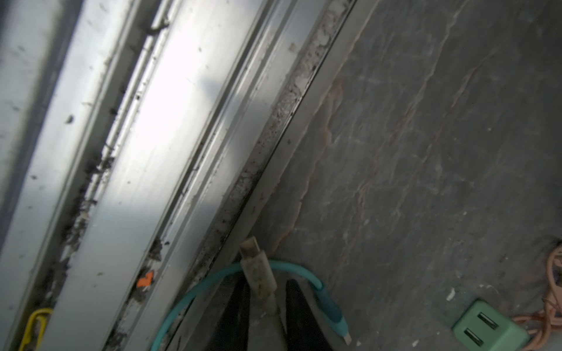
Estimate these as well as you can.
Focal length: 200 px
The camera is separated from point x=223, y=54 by 7 cm.
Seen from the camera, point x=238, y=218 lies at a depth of 9 cm.
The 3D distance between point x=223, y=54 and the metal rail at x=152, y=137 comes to 4 cm.
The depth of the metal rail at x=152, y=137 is 7 cm.
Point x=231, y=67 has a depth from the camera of 7 cm.
